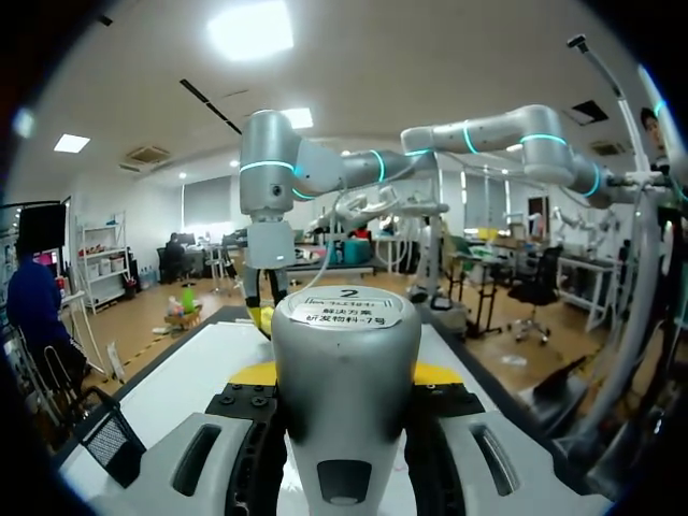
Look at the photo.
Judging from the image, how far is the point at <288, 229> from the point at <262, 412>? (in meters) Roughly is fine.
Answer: 0.35
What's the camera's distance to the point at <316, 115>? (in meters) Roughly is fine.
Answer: 2.70
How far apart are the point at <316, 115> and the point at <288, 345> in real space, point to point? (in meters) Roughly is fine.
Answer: 3.44
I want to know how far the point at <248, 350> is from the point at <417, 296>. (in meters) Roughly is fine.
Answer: 2.05
